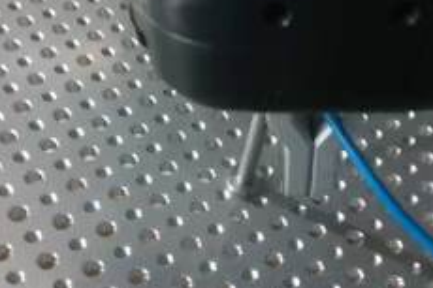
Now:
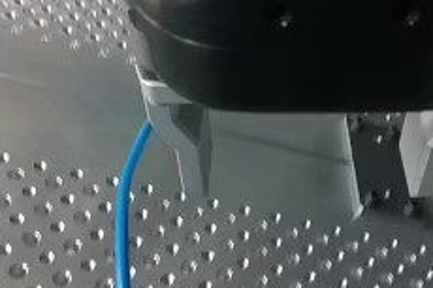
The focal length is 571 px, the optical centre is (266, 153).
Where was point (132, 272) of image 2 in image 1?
out of view
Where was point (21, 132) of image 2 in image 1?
out of view
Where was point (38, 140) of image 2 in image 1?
out of view
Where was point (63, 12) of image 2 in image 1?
out of view
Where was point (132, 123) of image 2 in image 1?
out of view
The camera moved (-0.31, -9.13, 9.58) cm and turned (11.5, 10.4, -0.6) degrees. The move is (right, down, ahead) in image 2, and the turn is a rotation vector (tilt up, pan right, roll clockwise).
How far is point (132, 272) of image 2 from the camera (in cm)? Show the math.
In image 1: out of view, so can't triangulate
Depth by eye ≈ 29.1 cm
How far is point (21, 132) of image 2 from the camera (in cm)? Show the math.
In image 1: out of view, so can't triangulate
Depth by eye ≈ 33.7 cm
